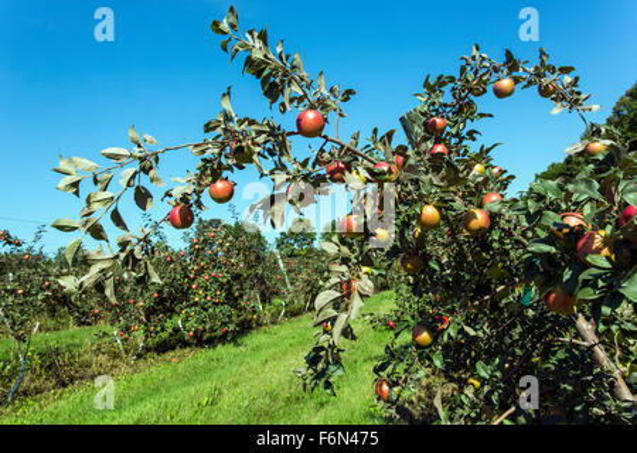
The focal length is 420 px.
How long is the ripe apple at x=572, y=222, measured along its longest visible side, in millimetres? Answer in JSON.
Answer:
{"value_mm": 75}
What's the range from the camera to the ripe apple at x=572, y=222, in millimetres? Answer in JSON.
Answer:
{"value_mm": 957}
